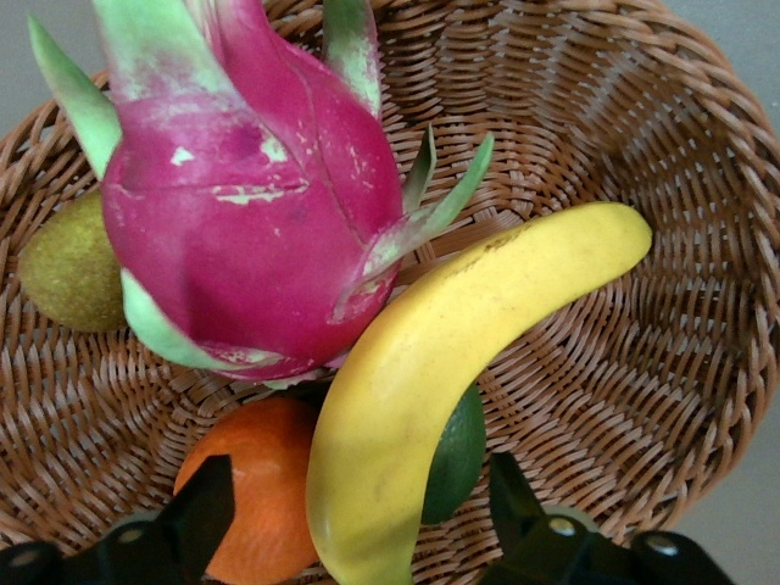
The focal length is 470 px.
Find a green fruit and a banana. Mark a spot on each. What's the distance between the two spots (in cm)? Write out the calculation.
Green fruit: pixel (68, 267), depth: about 17.3 cm
Banana: pixel (396, 389), depth: about 13.8 cm
Difference in the image plane: about 12.7 cm
Depth difference = 17.3 - 13.8 = 3.5 cm
Total distance = sqrt(difference in the image plane^2 + depth difference^2) = sqrt(12.7^2 + 3.5^2) = 13.2 cm
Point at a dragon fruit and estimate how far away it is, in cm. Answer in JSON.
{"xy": [261, 216], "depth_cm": 11.9}
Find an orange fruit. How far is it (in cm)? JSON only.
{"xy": [266, 547], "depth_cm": 17.0}
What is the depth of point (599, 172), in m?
0.208
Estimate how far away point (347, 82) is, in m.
0.159
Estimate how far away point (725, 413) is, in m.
0.171
